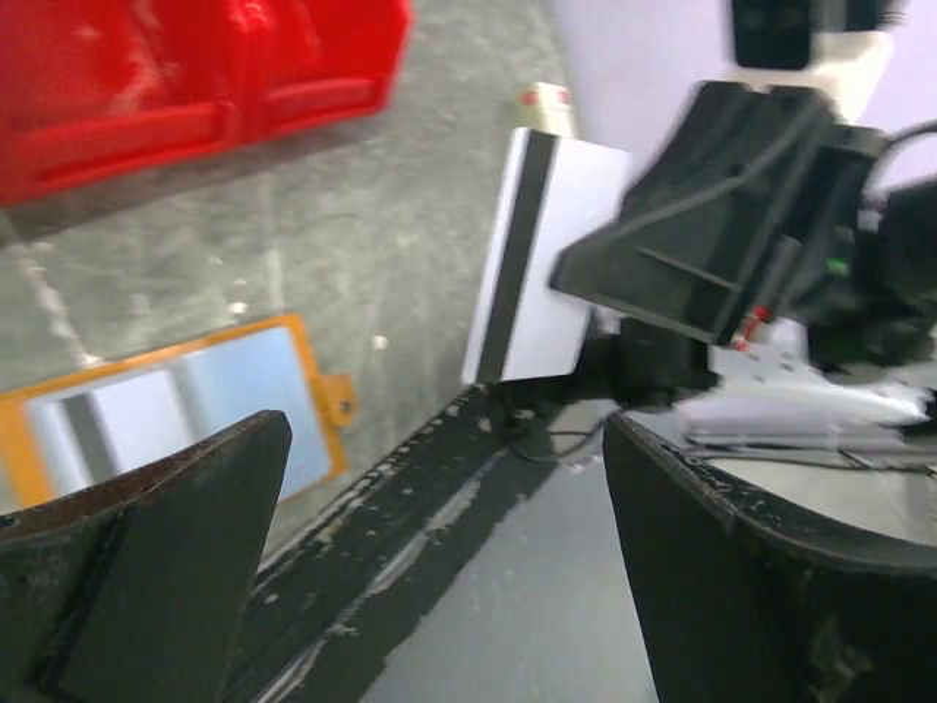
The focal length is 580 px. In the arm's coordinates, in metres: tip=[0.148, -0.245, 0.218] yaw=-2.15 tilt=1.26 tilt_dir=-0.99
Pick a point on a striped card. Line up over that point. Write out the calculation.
Striped card: pixel (91, 437)
Where the gripper would land: (152, 444)
Error right in the picture ~ -0.027 m
Error up in the picture ~ 0.003 m
Picture right, in the arm's axes = (cos(yaw), sin(yaw)) = (cos(-2.15), sin(-2.15)) = (-0.547, -0.837)
Picture up, in the arm's axes = (-sin(yaw), cos(yaw)) = (0.837, -0.547)
Move = error right * picture right + error up * picture up = -0.027 * (-0.547, -0.837) + 0.003 * (0.837, -0.547) = (0.017, 0.021) m
New position = tip + move = (0.148, -0.245) + (0.017, 0.021) = (0.165, -0.224) m
Length of the move = sqrt(0.017**2 + 0.021**2) = 0.027 m
Lined up already (within 0.02 m)? 0.027 >= 0.02, so no
